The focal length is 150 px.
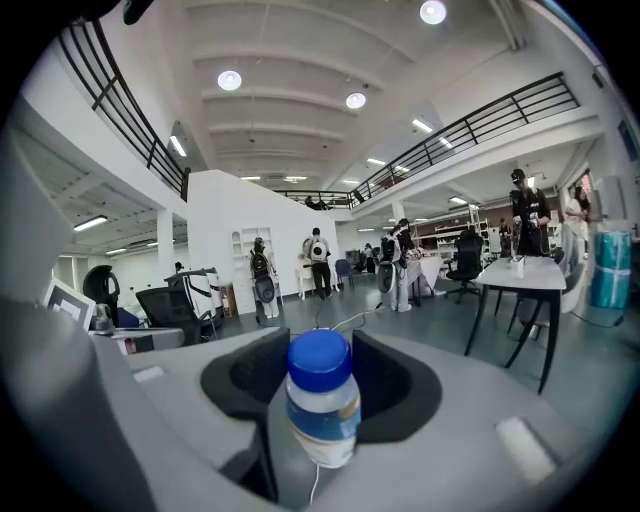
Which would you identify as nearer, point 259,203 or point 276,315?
point 276,315

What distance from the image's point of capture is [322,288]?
11.455 feet

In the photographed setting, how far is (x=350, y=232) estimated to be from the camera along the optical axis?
7492 mm

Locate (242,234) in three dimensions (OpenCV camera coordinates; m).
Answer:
(-1.826, -0.472, 3.228)

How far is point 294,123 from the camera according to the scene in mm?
4660

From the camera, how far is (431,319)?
1638 mm

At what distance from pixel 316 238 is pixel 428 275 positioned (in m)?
2.35

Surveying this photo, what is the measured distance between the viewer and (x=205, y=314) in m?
1.17

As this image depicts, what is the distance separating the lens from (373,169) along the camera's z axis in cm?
750.9

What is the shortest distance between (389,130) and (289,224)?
14.944 ft

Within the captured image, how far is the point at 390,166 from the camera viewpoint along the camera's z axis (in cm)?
423.0

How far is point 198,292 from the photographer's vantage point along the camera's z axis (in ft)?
6.48

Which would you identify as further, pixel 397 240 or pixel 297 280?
pixel 297 280

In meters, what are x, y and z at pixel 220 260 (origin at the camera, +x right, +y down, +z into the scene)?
(-2.293, 0.125, 3.045)

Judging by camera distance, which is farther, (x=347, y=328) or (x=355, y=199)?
(x=355, y=199)

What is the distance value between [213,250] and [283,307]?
205.3 cm

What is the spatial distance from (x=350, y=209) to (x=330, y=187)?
2.64 m
